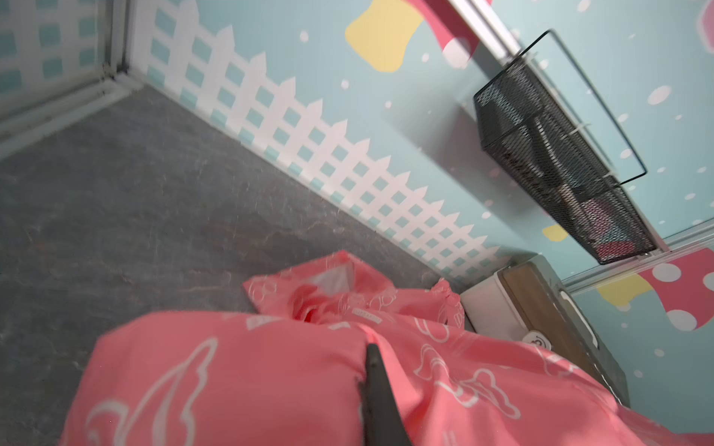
Question: Along the optical axis, what's the offset from point (318,69) to point (293,147)? Roughly is fine.
Answer: 10 cm

Question: Quick one: point (330,189) or point (73,327), which is farther out from the camera?
Answer: point (330,189)

Question: What depth would a depth sensor at the camera report for point (445,215)? Roughly is fine.
Answer: 66 cm

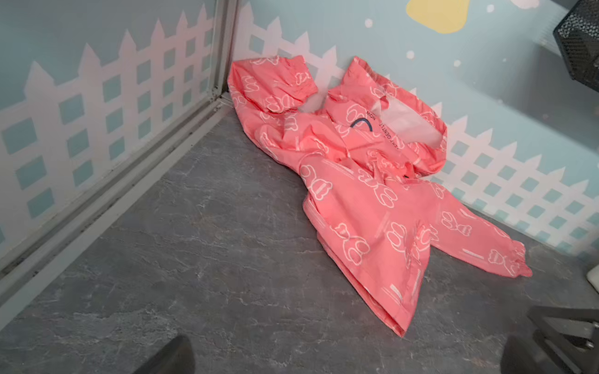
Question: Along the optical axis, what's the offset from point (17,252) to point (574,164)? Roughly is fine.
Answer: 18 cm

Question: Quick one: point (105,27) or point (227,62), which is farther out from the camera?
Answer: point (227,62)

Question: What depth would a depth sensor at the camera report for point (532,13)? Roughly is fine.
Answer: 47 cm

